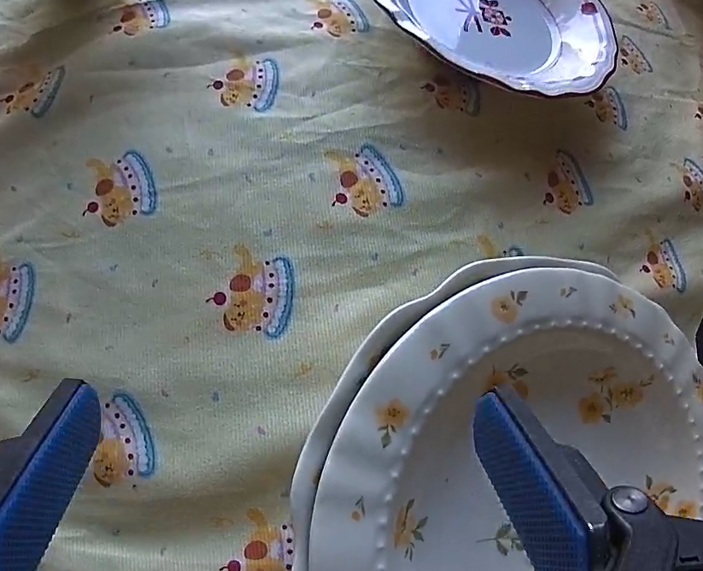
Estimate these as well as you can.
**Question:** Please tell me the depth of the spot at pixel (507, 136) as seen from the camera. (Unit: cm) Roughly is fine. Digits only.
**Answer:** 28

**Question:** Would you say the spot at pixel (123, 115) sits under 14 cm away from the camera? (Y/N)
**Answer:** N

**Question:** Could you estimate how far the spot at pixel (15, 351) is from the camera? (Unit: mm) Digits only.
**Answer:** 192

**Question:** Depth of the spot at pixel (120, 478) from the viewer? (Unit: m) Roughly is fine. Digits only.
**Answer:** 0.19

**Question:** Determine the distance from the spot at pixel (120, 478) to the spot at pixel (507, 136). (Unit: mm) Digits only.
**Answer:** 258

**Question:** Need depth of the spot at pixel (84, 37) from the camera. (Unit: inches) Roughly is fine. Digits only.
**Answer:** 10

